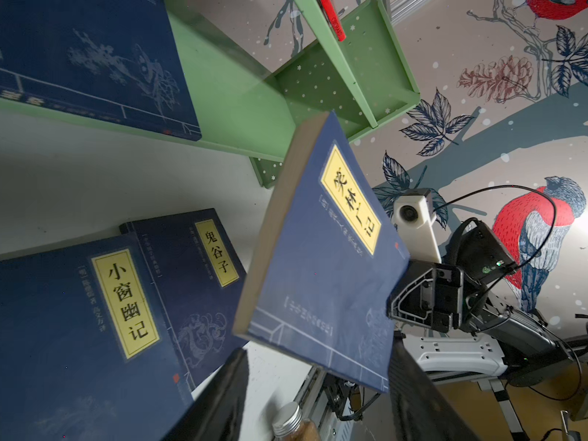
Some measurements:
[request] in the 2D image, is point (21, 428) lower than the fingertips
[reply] yes
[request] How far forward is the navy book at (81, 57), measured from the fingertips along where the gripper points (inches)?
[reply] approximately 4.7 in
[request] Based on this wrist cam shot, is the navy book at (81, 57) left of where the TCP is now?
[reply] yes
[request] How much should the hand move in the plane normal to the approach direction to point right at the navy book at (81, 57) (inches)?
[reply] left 5.7 in and up 4.0 in
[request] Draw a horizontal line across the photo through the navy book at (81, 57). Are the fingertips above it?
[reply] no
